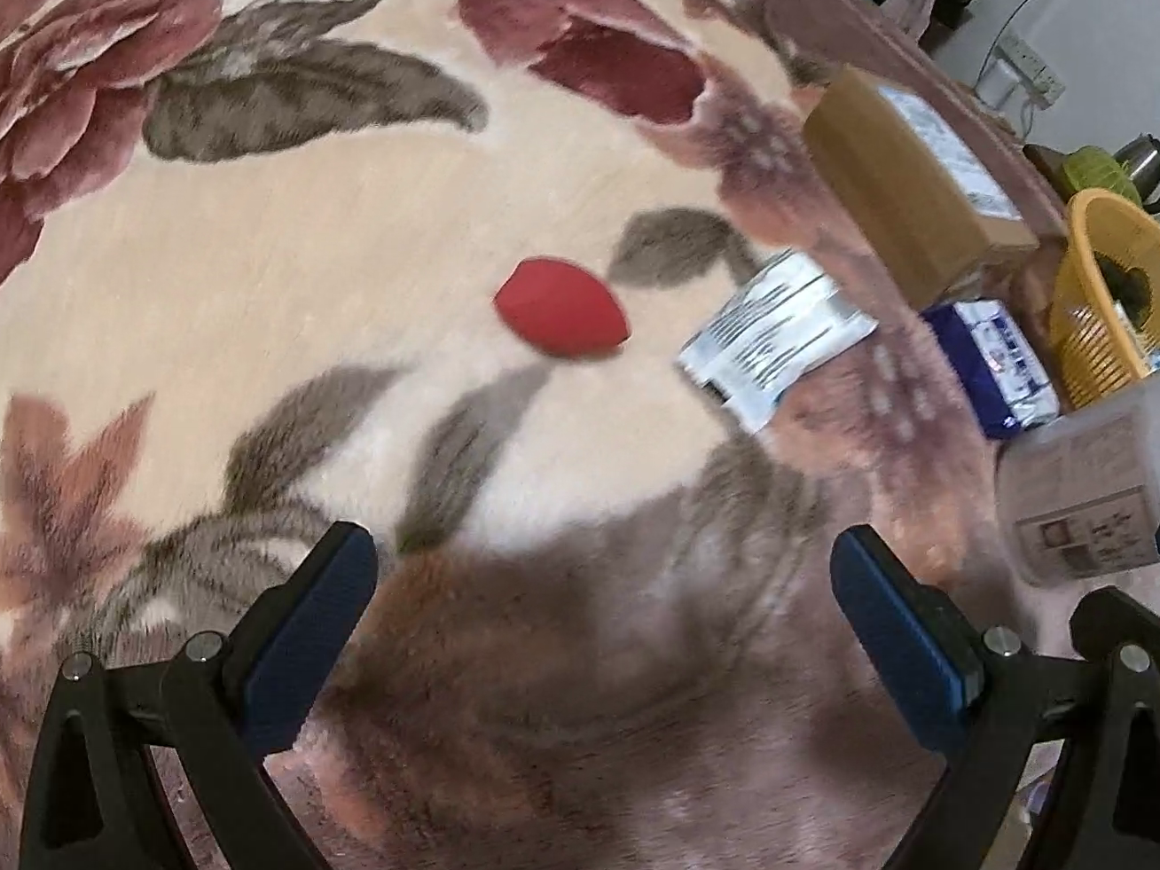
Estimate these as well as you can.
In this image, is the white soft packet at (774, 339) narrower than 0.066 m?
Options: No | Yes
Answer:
Yes
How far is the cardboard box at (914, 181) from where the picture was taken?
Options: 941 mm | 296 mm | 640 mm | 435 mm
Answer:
296 mm
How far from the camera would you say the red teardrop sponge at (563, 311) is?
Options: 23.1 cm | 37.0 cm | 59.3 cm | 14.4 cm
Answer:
23.1 cm
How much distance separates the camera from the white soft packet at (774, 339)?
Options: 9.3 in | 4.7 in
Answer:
9.3 in
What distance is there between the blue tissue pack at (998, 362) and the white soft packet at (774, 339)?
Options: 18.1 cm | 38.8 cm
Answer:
18.1 cm
